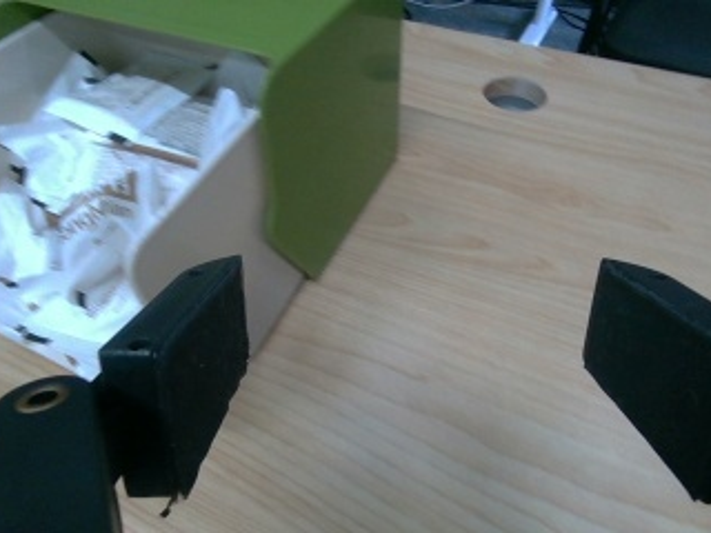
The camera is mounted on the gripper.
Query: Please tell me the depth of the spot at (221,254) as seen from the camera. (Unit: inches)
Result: The camera is 7.1 inches from the spot at (221,254).
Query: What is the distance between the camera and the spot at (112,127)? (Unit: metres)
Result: It's 0.210 metres away.
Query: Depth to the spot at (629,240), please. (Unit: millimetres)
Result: It's 279 millimetres away.
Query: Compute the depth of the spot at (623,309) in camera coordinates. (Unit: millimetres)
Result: It's about 88 millimetres away.
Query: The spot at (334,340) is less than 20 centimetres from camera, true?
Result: no
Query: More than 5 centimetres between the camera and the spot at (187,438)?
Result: yes
